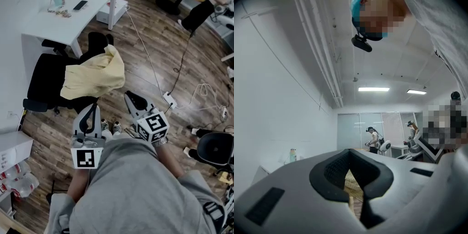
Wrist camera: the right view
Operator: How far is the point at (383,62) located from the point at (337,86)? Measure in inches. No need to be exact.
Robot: 79 inches
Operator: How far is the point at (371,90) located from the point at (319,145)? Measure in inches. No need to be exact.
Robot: 101 inches
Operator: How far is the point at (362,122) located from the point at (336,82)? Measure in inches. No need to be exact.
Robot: 82 inches
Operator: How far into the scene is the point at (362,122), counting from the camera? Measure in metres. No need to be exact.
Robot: 3.22 metres
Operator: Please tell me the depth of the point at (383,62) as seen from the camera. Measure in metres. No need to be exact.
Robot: 2.11 metres
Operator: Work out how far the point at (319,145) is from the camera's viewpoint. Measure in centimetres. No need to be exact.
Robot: 184 centimetres
